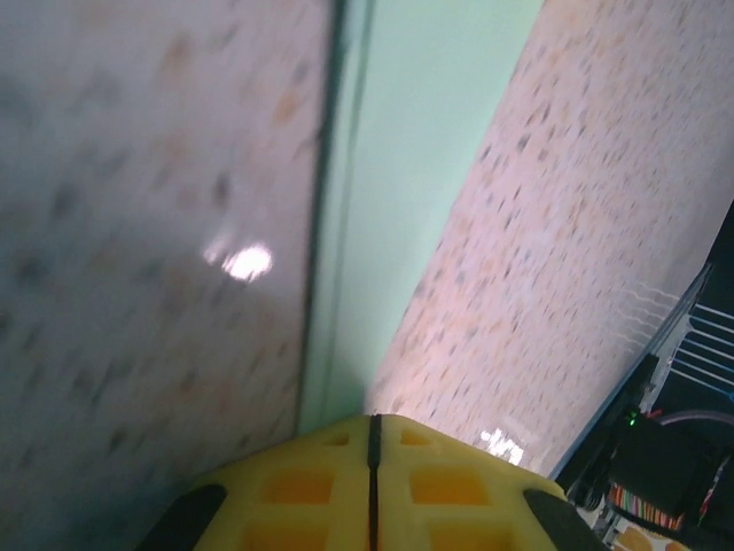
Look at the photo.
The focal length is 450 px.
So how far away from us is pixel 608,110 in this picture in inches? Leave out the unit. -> 5.0
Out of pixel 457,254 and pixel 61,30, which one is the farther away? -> pixel 457,254
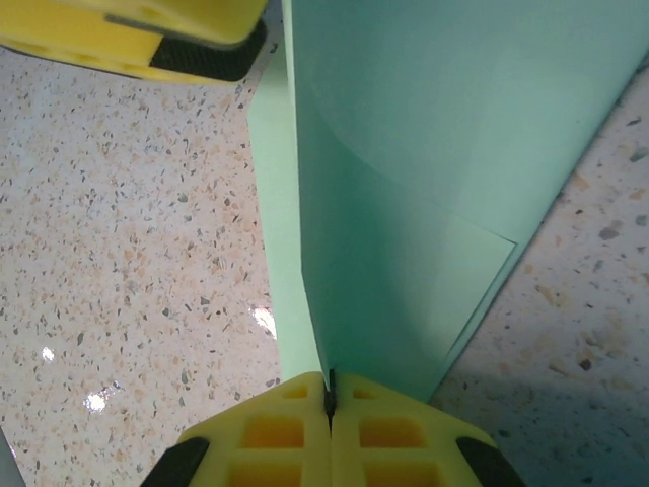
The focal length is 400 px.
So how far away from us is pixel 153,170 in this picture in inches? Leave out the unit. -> 5.9
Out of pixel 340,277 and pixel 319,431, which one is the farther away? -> pixel 340,277
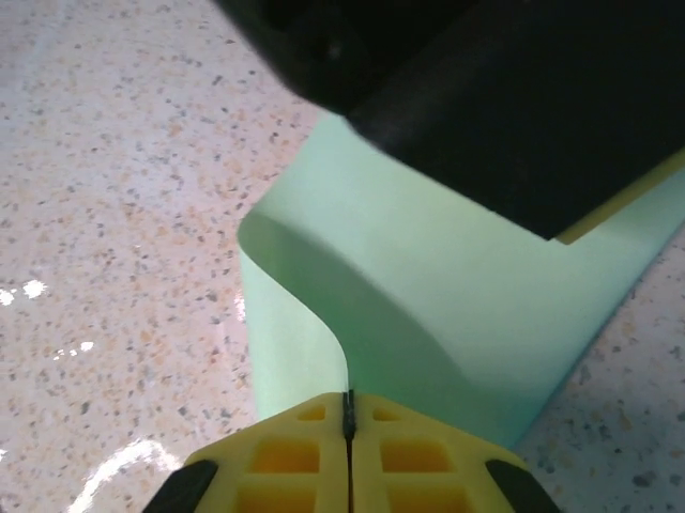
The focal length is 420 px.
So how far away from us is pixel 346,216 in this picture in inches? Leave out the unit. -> 4.8
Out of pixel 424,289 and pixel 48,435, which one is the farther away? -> pixel 48,435
